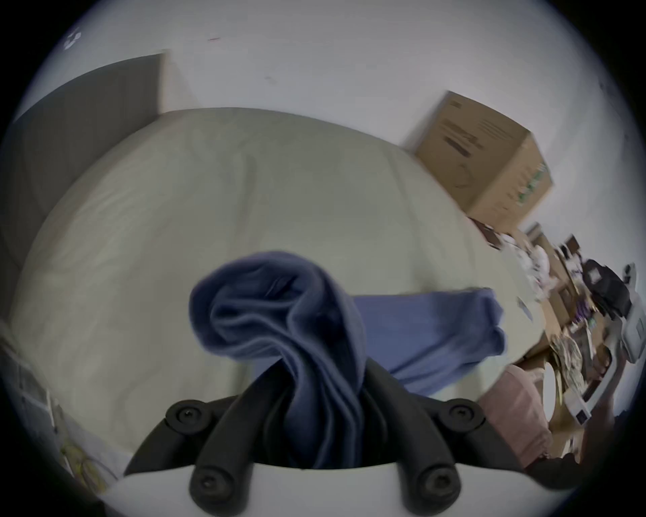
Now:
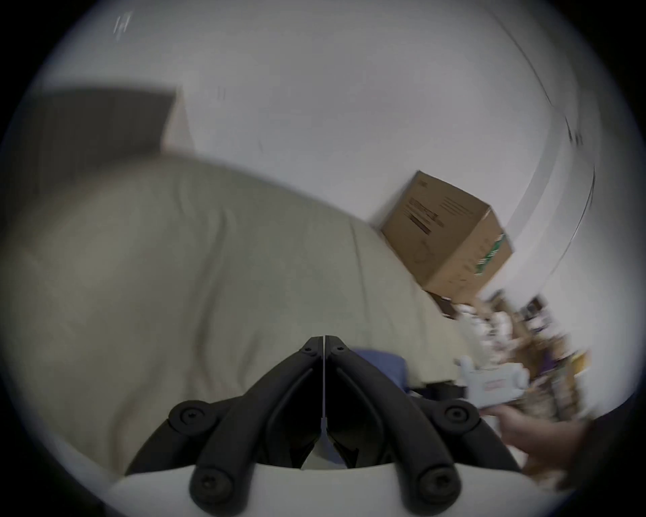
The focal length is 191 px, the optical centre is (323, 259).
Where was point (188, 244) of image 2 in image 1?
[216, 194]
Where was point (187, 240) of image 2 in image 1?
[214, 190]
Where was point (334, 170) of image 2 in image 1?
[356, 94]
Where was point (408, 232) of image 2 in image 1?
[445, 155]
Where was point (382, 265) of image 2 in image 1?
[425, 190]
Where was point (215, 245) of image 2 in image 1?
[246, 188]
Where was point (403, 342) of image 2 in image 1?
[455, 272]
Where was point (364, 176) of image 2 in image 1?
[390, 98]
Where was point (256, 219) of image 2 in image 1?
[284, 155]
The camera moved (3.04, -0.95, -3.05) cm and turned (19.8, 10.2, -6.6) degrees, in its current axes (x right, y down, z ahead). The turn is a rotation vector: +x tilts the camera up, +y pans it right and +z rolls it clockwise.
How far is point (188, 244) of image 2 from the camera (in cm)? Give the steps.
In image 1: (216, 194)
Lens distortion: too large to triangulate
Estimated depth ≈ 31.0 cm
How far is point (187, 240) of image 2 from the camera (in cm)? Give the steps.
In image 1: (214, 190)
Lens distortion: too large to triangulate
Estimated depth ≈ 31.7 cm
